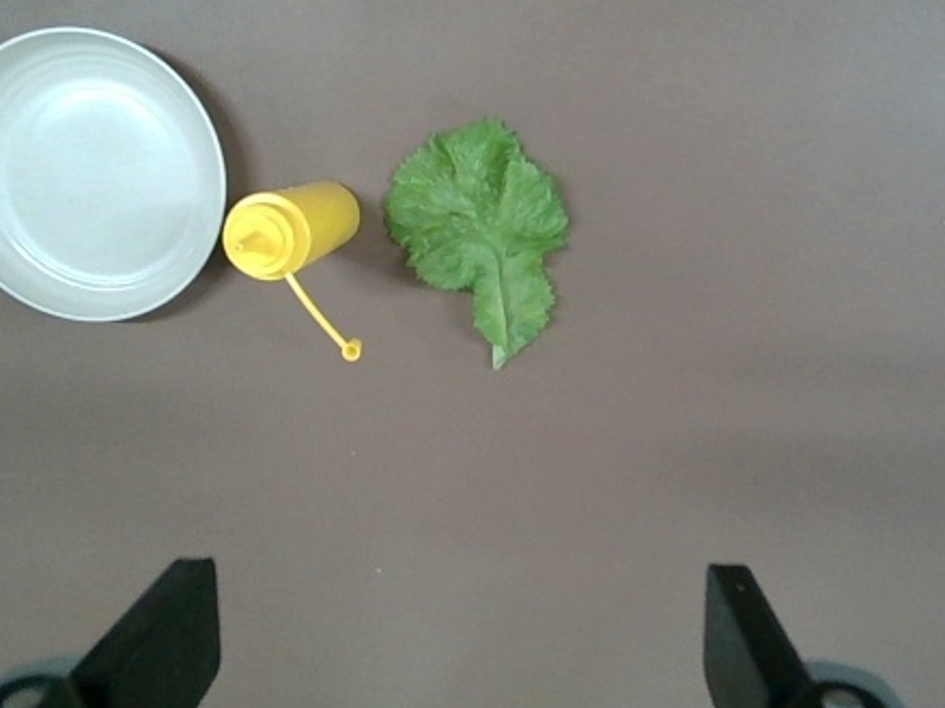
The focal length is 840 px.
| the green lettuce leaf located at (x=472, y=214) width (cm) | 14.1 |
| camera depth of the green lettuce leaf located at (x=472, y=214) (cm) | 57.1 |
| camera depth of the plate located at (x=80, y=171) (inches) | 22.8 |
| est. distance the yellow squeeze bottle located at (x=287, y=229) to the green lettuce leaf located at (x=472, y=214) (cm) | 16.0 |
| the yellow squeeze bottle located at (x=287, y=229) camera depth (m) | 0.439 |
